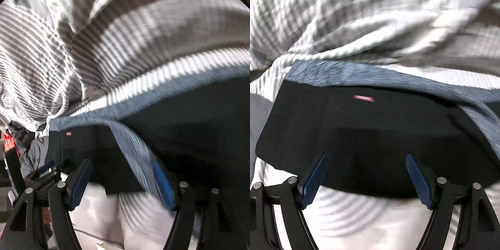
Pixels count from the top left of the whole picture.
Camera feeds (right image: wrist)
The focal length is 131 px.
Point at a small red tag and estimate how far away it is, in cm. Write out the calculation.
Position in the image: (363, 99)
Edge pixels: (353, 97), (374, 99)
Span in the image = sqrt((374 - 353)**2 + (99 - 97)**2) = 21 px
Actual span ~ 2.9 cm
Distance = focal length * actual span / span in the image = 131 * 2.9 / 21 = 18.1 cm
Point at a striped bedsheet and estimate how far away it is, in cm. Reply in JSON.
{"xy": [302, 16], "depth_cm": 14.0}
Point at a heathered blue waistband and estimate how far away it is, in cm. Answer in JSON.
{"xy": [356, 73], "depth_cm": 19.1}
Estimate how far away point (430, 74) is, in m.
0.240
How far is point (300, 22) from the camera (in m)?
0.149
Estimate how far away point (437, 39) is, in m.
0.154
